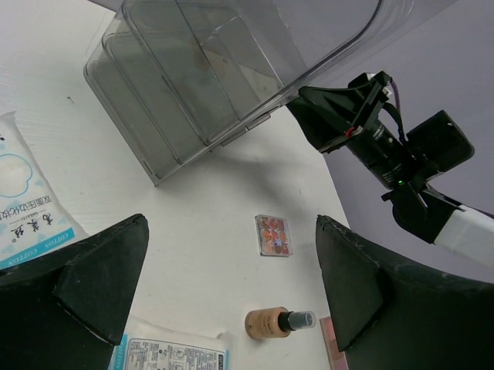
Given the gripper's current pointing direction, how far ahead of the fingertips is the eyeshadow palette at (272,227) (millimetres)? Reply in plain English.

190 mm or so.

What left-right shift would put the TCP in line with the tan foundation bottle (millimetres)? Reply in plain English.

My estimate is 42 mm to the right.

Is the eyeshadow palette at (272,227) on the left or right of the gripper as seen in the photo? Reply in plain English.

I'm going with right.

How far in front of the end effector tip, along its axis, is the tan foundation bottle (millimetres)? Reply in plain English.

26 mm forward.

